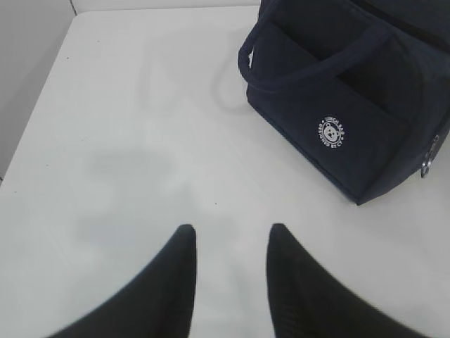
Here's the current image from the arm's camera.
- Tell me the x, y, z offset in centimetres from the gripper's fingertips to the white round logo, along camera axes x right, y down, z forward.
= (11.1, -6.1, 24.9)
